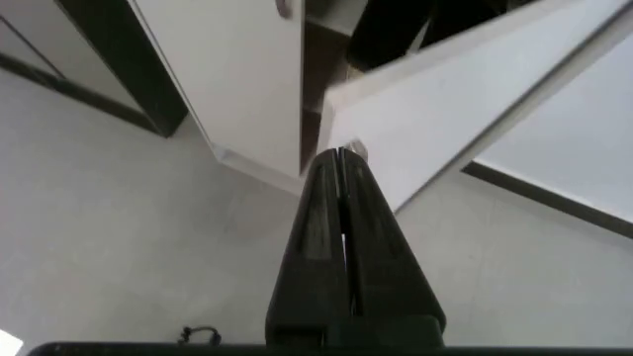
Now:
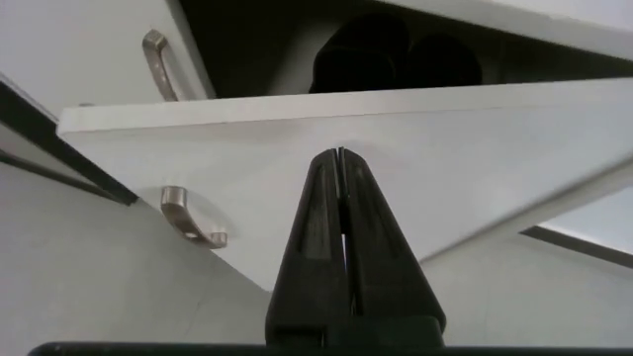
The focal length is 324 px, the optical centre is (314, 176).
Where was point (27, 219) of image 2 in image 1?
[76, 142]
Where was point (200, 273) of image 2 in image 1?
[229, 202]
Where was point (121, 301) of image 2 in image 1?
[158, 219]
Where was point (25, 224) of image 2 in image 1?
[74, 147]
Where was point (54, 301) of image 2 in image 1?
[100, 214]
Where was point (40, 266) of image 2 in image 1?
[87, 184]
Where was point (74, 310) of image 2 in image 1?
[117, 223]
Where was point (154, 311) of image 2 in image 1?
[187, 231]
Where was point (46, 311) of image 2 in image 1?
[93, 222]
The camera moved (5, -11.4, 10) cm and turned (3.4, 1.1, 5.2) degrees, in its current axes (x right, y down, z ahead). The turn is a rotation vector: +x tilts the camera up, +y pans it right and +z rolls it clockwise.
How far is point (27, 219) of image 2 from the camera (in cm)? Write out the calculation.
In image 1: (76, 142)
Lens distortion: small
Without the rotation = (76, 142) rotated by (-3.4, -1.1, -5.2) degrees = (66, 183)
Shift in x = 66 - 27 = 39 px
Pixels from centre = 66 - 314 = -248 px
Depth = (focal length × move right - pixels from centre × move ahead) / shift = (324 × 5 - (-248) × 10) / 39 = (1620 - (-2480)) / 39 = 4100 / 39 = 105.1 cm
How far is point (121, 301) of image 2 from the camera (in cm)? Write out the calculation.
In image 1: (158, 219)
Lens distortion: small
Without the rotation = (158, 219) rotated by (-3.4, -1.1, -5.2) degrees = (154, 254)
Shift in y = 254 - 301 = -47 px
Pixels from centre = 254 - 176 = 78 px
Depth = (focal length × move down - pixels from centre × move ahead) / shift = (324 × (-11.4) - 78 × 10) / (-47) = (-3693.6 - 780) / (-47) = -4473.6 / (-47) = 95.2 cm
